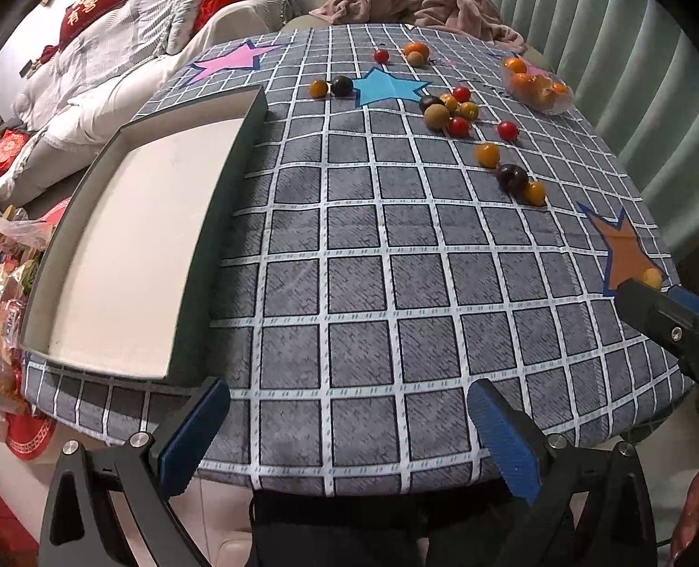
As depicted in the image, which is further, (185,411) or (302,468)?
(302,468)

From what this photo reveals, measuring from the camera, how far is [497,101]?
28.8cm

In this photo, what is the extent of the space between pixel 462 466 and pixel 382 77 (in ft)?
1.35

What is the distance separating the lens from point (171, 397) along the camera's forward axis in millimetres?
139

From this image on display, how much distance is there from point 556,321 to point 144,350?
28.1 centimetres

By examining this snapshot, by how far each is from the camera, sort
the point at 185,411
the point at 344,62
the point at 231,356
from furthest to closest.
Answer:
the point at 344,62 → the point at 231,356 → the point at 185,411

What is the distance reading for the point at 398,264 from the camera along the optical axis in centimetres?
17.8

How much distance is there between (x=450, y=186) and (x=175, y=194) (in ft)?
0.76

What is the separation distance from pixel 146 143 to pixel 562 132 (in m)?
0.55

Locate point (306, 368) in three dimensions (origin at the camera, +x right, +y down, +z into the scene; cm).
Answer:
(-2.4, 4.6, 15.0)

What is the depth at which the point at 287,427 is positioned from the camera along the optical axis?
135mm

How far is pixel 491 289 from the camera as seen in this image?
0.557ft

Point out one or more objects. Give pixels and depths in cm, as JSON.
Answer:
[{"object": "shallow dark-rimmed tray", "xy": [224, 176], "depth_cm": 17.5}]

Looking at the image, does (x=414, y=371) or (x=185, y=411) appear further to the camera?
(x=414, y=371)

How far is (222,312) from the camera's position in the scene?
0.16 meters

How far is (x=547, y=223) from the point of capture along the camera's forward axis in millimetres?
194

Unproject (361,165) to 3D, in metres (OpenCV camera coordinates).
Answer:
(0.010, -0.096, 0.218)

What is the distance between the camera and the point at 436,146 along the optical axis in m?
0.23
